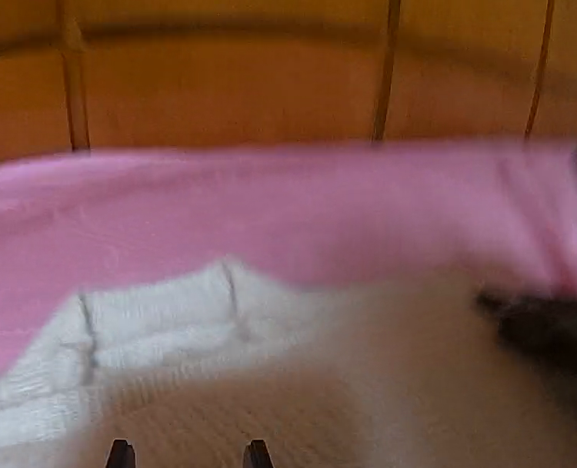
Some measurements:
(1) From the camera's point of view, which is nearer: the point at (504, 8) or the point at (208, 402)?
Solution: the point at (208, 402)
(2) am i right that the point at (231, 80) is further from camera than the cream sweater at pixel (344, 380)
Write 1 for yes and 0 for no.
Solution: 1
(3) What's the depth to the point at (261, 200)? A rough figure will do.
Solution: 39 cm
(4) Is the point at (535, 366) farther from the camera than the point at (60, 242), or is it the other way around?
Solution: the point at (60, 242)
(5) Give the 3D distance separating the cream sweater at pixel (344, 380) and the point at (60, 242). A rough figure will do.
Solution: 22 cm
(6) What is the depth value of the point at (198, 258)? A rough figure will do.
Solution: 30 cm
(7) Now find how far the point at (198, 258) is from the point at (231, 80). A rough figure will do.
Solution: 28 cm
